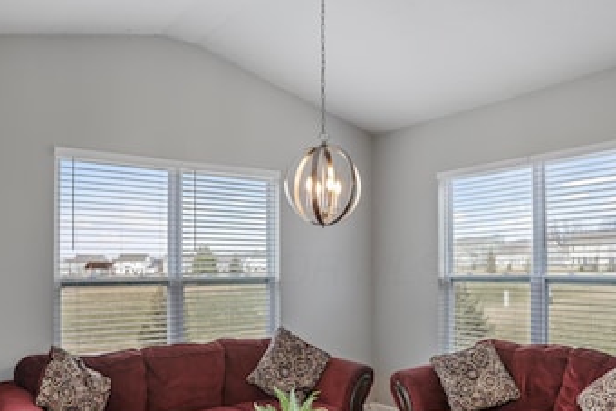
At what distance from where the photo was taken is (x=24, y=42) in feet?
14.0

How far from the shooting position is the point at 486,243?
5022 millimetres

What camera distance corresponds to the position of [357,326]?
581cm

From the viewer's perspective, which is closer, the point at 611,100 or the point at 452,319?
the point at 611,100

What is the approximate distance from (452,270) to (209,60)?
2.75 meters

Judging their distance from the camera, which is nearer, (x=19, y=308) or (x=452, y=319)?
(x=19, y=308)

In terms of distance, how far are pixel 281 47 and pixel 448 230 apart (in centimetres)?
213

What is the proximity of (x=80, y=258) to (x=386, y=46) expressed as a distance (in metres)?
2.69

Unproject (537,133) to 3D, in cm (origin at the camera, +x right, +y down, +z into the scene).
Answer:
(178, -55, 465)

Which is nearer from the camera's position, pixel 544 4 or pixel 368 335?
pixel 544 4

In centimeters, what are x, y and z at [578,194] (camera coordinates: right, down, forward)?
(199, -7, 435)

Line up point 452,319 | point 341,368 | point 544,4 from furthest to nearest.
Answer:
point 452,319
point 341,368
point 544,4

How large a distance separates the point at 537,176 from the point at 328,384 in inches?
89.6

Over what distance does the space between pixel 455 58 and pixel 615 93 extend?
112 cm

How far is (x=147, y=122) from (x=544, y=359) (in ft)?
11.1

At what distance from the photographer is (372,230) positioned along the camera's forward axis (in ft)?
19.8

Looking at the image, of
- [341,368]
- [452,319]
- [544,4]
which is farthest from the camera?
[452,319]

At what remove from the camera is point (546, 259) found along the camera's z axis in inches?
179

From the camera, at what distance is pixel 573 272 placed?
4328mm

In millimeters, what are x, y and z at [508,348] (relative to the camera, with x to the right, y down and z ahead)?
(1468, 1050, 4244)

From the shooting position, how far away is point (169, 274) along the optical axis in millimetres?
4735

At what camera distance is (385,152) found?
6008 mm

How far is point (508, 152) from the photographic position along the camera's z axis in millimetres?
4853
